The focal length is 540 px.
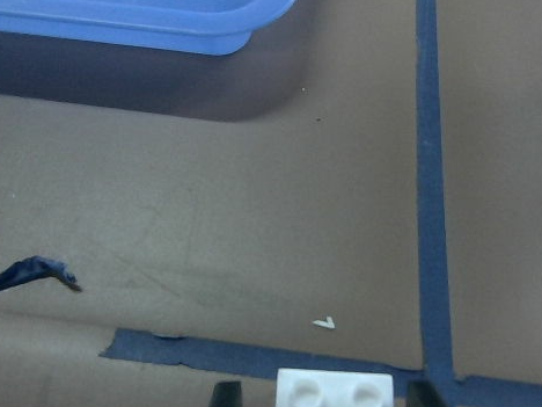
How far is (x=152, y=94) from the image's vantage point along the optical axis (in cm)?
23.7

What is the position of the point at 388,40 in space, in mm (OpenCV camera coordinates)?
(57, -79, 259)

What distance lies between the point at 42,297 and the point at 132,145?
0.230ft

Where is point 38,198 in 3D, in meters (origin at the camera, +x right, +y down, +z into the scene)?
(-0.088, -0.002, 0.206)

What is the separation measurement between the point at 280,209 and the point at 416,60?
4.16 inches

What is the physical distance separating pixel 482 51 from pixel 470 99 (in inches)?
1.36

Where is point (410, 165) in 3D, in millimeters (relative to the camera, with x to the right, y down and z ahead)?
(57, -15, 216)

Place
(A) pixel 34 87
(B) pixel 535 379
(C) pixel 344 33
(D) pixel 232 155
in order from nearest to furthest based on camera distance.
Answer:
(B) pixel 535 379
(D) pixel 232 155
(A) pixel 34 87
(C) pixel 344 33

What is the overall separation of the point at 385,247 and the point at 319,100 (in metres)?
0.077

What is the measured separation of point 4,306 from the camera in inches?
7.16

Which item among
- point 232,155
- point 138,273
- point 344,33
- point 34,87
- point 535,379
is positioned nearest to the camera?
point 535,379

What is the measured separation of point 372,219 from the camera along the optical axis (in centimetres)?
20.1

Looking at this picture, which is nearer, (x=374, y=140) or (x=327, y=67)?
(x=374, y=140)

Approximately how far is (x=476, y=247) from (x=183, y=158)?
0.388ft

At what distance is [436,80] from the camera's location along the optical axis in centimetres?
24.3

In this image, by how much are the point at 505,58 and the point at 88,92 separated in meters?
0.193

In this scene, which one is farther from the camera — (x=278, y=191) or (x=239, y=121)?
(x=239, y=121)

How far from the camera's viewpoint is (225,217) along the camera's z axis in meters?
0.202

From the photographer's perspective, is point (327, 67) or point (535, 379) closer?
point (535, 379)

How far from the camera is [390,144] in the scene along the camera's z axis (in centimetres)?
22.2

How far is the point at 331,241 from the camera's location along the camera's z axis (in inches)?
7.69

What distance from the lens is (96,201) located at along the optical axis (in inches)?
8.10

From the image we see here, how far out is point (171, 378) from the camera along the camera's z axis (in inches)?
6.61
